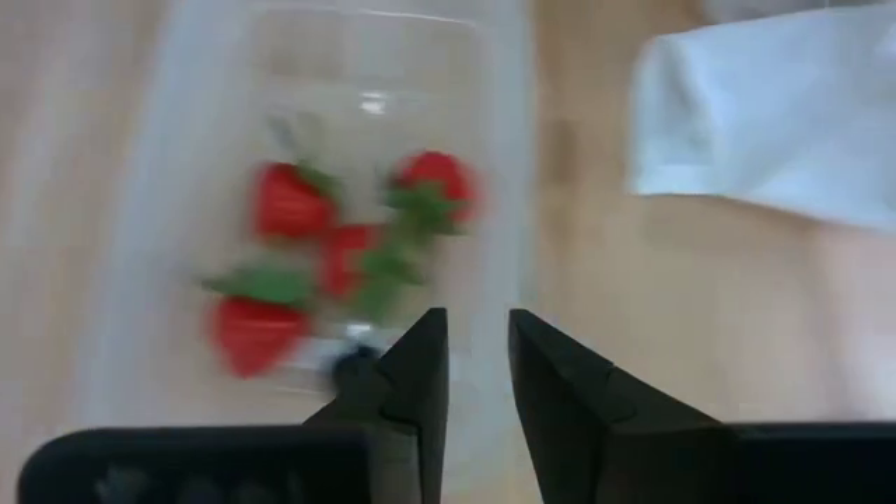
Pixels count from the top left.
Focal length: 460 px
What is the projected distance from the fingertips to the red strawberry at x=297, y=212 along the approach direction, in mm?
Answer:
59 millimetres along the approach axis.
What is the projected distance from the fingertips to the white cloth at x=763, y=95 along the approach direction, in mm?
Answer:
103 millimetres along the approach axis.
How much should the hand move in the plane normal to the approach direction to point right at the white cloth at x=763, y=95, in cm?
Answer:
It's 12.1 centimetres right and 5.0 centimetres up.
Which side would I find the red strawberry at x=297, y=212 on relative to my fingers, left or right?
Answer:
Going by the photo, left.
